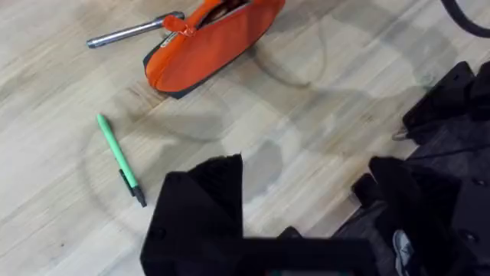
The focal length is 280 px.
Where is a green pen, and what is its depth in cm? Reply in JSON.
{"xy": [119, 158], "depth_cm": 39.6}
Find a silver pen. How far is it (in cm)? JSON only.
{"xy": [131, 33], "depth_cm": 40.1}
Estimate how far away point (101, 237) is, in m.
0.395
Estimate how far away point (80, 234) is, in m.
0.388
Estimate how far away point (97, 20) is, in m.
0.395
